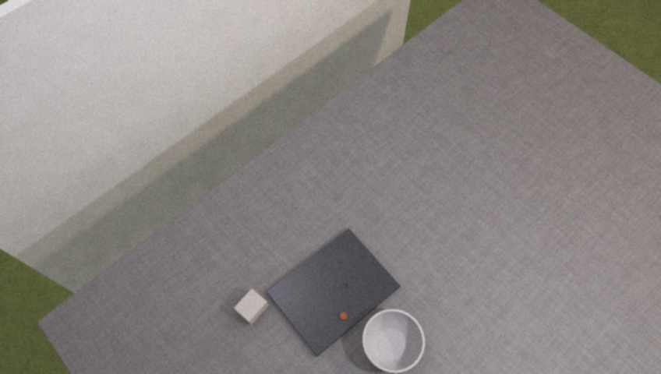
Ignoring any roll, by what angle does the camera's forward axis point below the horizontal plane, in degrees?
64
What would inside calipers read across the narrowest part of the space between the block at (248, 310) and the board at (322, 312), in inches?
0.4
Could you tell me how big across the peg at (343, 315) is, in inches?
0.4
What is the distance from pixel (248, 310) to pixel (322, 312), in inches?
4.5
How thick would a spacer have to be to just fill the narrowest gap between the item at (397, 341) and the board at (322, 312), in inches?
0.8
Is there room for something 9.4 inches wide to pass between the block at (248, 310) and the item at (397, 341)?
No.
